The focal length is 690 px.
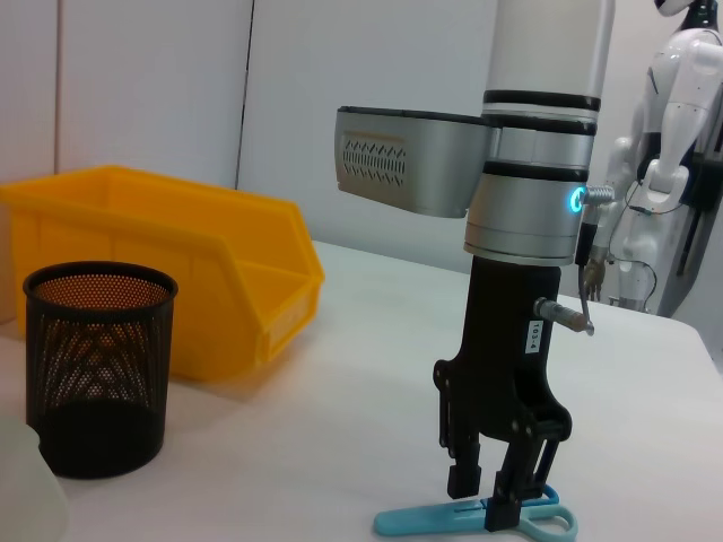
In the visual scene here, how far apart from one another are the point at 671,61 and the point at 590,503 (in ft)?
5.581

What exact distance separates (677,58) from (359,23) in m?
1.282

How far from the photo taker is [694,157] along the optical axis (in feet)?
6.150

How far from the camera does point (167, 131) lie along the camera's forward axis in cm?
74.8

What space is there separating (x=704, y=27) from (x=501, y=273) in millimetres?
1897

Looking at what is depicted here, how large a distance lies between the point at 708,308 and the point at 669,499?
1736 mm

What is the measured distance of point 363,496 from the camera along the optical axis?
0.416m

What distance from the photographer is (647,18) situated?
238.7 centimetres

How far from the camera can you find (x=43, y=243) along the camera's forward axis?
50.5 centimetres

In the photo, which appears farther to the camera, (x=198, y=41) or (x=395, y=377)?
(x=198, y=41)

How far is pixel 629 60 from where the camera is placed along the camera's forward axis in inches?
97.02

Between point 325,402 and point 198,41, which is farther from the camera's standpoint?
point 198,41

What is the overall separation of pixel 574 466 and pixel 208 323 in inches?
10.84

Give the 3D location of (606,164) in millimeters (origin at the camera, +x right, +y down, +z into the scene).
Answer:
(939, -408, 2586)

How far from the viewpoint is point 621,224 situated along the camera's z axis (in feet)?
6.484

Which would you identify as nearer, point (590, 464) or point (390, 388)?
point (590, 464)

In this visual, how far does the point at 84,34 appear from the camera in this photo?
57.2cm

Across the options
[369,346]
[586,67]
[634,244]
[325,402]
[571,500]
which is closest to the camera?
[586,67]

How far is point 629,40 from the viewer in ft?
8.056

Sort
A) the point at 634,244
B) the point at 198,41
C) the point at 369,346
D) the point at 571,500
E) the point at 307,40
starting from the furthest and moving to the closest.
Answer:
1. the point at 634,244
2. the point at 307,40
3. the point at 198,41
4. the point at 369,346
5. the point at 571,500

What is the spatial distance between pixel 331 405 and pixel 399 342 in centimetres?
14.6

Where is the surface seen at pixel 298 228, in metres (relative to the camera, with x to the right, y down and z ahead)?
(-0.048, -0.039, 0.591)

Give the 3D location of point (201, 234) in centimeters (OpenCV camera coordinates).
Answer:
(-10.3, -2.7, 46.7)
